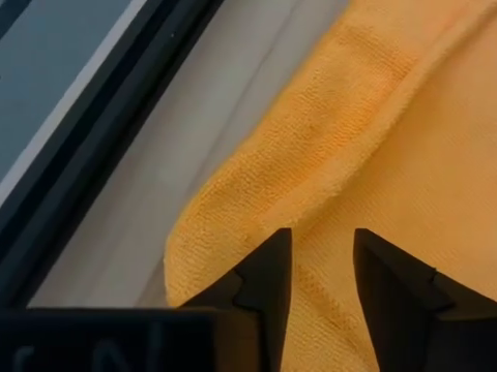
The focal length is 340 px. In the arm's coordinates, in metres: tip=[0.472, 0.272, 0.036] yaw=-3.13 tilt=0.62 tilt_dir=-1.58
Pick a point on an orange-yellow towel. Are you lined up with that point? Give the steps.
Orange-yellow towel: pixel (437, 138)
Where the gripper would land, going straight down: (321, 255)
Gap right in the image ≈ 0.054 m
Gap up in the image ≈ 0.052 m
Image right, in the arm's axes = (cos(yaw), sin(yaw)) = (cos(-3.13), sin(-3.13)) = (-1.000, -0.012)
Image up, in the arm's axes = (-sin(yaw), cos(yaw)) = (0.012, -1.000)
Move = gap right × image right + gap up × image up = 0.054 × (-1.000, -0.012) + 0.052 × (0.012, -1.000) = (-0.053, -0.053) m
Goal = tip + move = (0.472, 0.272) + (-0.053, -0.053) = (0.419, 0.219) m
Length of the move = √((-0.053)² + (-0.053)²) = 0.075 m
Lined up (within 0.02 m)? 0.075 ≥ 0.02, so no
